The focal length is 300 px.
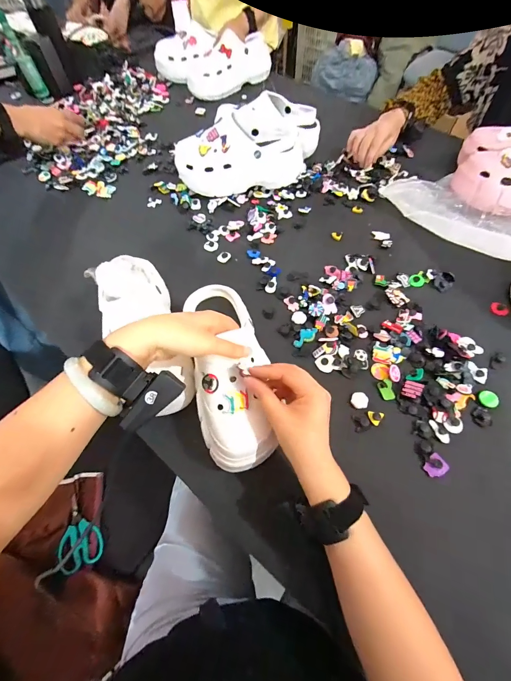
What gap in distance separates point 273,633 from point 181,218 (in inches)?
27.16

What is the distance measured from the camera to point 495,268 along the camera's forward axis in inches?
20.10

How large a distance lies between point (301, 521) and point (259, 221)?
1.730 ft

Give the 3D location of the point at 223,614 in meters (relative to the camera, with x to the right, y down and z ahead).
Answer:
(-0.041, 0.345, 0.380)

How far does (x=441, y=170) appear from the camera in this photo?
2.320ft

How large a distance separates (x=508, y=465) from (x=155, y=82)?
1276 mm

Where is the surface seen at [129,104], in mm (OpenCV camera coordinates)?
(-360, -675, 861)

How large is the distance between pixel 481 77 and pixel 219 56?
0.677 metres

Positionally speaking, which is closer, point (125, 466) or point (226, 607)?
point (226, 607)

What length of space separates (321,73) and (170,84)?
1.843m

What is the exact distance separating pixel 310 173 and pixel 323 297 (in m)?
0.341

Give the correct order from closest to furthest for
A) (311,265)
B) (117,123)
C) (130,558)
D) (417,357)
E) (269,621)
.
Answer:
(269,621), (417,357), (311,265), (130,558), (117,123)

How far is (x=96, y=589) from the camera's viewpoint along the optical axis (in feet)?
1.927

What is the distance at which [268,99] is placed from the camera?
658 millimetres

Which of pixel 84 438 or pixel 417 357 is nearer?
pixel 84 438

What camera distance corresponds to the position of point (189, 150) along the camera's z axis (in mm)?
617

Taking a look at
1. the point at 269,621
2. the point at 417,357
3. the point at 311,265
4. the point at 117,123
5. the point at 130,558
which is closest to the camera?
the point at 269,621

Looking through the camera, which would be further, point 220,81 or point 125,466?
point 220,81

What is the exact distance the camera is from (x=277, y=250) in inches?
23.25

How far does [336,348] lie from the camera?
465 mm

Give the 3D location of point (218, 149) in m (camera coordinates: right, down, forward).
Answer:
(-0.073, -0.381, 0.603)

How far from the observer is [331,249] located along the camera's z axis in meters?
0.593

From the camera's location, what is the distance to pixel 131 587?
1.973 ft
